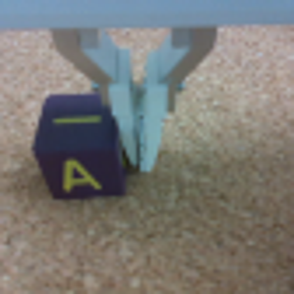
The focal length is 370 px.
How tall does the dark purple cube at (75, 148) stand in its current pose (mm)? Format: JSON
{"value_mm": 37}

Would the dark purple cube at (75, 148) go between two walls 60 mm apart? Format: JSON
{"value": true}

